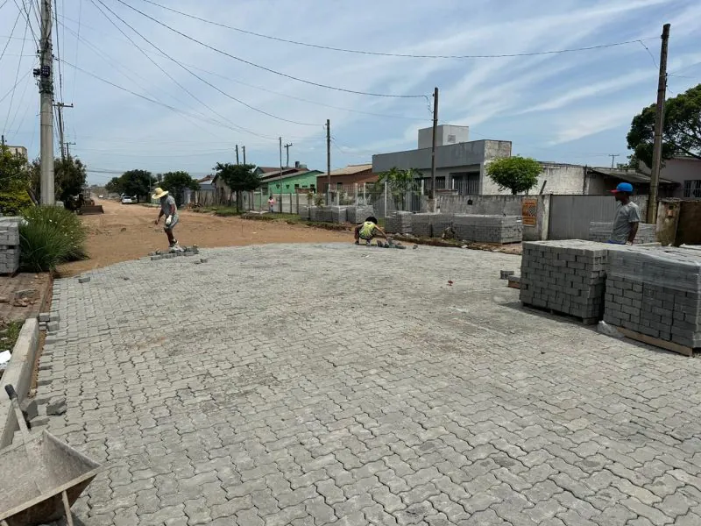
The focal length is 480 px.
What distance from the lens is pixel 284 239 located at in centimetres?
1948

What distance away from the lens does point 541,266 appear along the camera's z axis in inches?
263

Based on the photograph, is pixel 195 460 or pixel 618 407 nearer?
pixel 195 460

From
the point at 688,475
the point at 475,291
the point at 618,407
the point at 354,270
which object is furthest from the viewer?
the point at 354,270

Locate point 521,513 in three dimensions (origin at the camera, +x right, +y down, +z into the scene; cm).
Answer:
(91, 133, 257)

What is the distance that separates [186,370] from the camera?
4.78 m

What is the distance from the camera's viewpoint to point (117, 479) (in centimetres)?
297

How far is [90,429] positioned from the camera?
363 cm

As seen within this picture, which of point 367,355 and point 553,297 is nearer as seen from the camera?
point 367,355

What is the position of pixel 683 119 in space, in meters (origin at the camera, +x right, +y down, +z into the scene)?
(20.29, -8.74, 29.45)

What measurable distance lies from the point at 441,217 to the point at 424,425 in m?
15.2

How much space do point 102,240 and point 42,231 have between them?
970 centimetres

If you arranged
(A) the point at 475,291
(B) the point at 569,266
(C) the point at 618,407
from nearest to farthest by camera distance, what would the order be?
1. (C) the point at 618,407
2. (B) the point at 569,266
3. (A) the point at 475,291

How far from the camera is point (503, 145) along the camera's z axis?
116ft

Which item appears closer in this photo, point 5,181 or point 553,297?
point 553,297

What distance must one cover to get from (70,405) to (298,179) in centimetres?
6276

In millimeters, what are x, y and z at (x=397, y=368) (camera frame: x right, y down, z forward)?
(457, 1029, 4707)

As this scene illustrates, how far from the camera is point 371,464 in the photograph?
307 cm

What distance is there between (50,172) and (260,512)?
48.1 ft

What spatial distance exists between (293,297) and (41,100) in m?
11.2

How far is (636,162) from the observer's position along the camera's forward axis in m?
42.3

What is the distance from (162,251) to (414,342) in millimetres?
10515

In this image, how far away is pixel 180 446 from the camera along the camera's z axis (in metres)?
3.34
